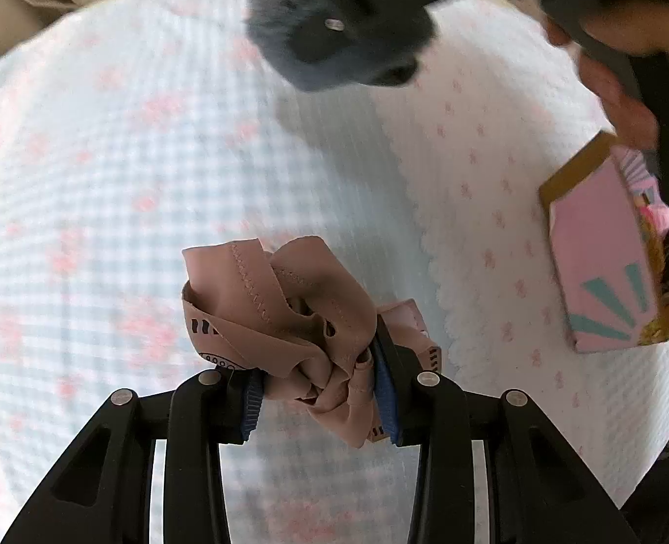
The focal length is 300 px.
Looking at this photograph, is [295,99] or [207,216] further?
[295,99]

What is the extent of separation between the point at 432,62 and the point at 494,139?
0.426 feet

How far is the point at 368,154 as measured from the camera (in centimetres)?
24.3

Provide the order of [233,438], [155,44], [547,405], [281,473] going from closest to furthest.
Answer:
1. [233,438]
2. [281,473]
3. [547,405]
4. [155,44]

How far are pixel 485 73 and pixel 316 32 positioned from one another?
1.081 ft

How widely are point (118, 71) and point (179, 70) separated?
0.098m

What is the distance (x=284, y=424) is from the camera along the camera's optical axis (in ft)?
0.592

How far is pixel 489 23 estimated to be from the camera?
0.362 metres

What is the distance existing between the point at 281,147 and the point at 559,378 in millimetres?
329

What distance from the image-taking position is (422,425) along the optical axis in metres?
0.069

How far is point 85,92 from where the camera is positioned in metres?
0.223

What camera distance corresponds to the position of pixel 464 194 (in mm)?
247

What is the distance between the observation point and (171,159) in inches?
8.58

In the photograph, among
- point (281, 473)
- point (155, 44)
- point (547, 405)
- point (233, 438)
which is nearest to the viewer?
point (233, 438)

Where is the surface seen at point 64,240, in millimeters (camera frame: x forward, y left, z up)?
(184, 236, 22)

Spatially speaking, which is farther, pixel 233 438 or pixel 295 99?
pixel 295 99

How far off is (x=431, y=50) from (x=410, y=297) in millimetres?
329

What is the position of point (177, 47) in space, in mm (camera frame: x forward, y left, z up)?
(254, 190, 270)

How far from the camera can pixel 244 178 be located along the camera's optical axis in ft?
0.729

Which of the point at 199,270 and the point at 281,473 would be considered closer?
the point at 199,270

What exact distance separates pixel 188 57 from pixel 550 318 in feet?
1.535

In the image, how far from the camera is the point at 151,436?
6.4 centimetres

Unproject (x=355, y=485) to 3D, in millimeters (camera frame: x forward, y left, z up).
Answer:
(172, -16, -150)
